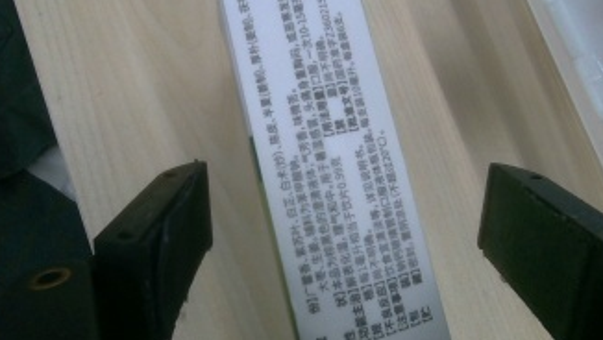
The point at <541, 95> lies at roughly 7.1 inches from the camera.
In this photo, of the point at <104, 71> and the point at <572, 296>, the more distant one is the point at <104, 71>.
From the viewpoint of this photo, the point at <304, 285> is 2.8 inches away.
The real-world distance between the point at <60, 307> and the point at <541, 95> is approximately 7.7 inches.
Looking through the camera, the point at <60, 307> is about 2.3 inches away.
